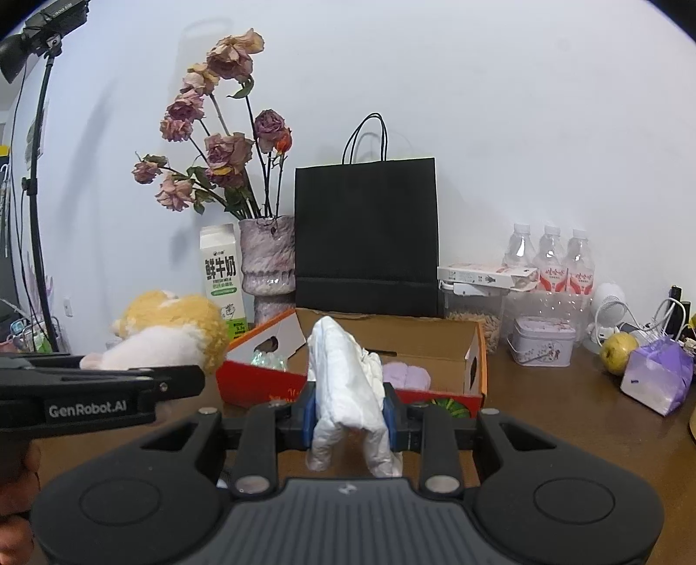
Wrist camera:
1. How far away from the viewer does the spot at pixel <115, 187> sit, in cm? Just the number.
82
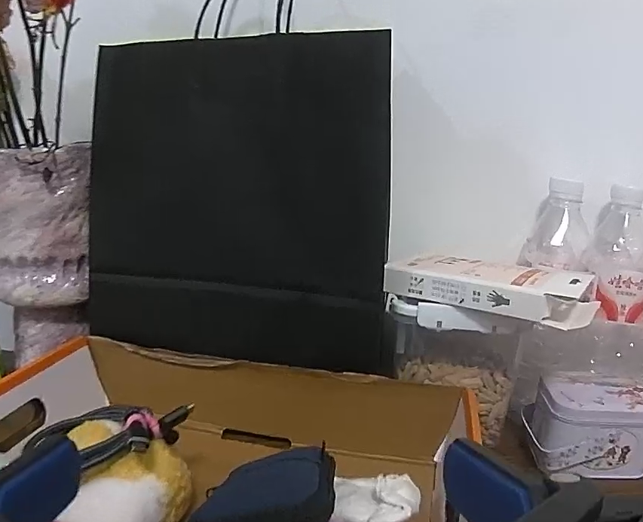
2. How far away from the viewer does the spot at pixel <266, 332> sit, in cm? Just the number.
44
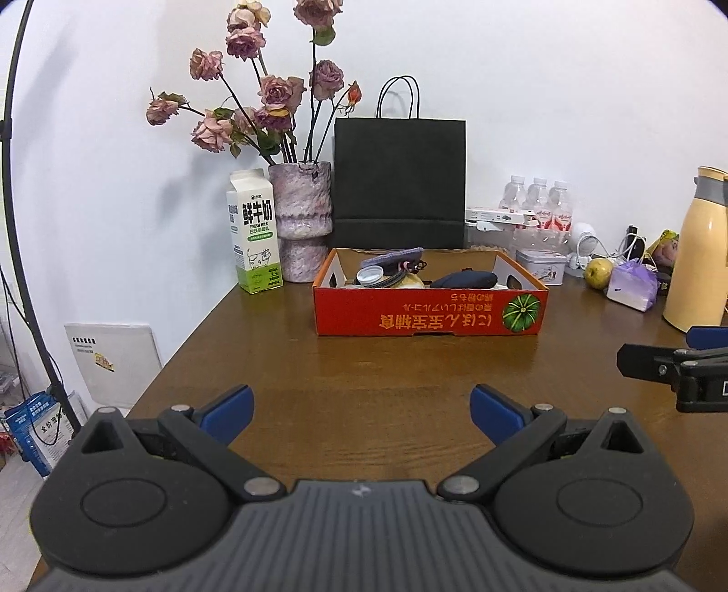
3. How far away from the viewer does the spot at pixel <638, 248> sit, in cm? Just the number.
68
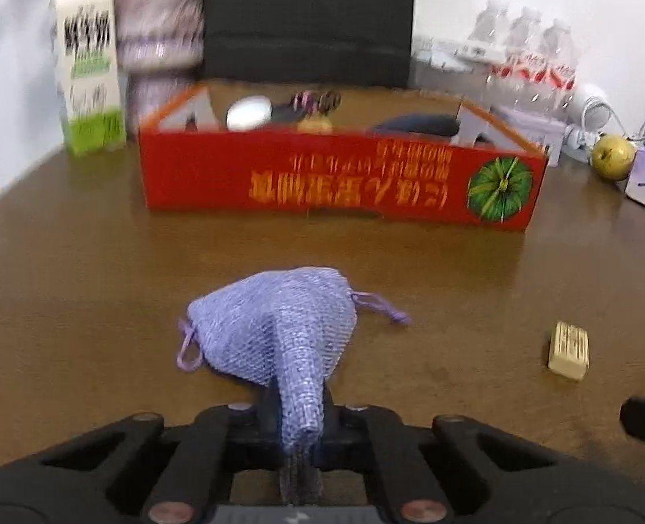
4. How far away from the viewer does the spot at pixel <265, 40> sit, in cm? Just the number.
47
